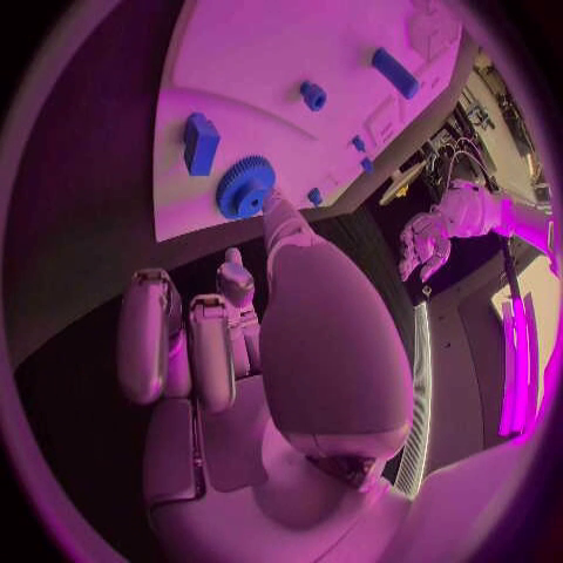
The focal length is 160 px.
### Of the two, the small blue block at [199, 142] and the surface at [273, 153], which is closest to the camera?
small blue block at [199, 142]

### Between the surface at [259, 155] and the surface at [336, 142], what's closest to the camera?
surface at [259, 155]

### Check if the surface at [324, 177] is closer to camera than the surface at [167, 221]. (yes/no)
No.

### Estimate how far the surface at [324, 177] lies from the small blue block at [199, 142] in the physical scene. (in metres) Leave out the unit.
0.222

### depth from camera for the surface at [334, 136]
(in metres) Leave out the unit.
0.152

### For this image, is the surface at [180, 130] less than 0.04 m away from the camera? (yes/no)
No.

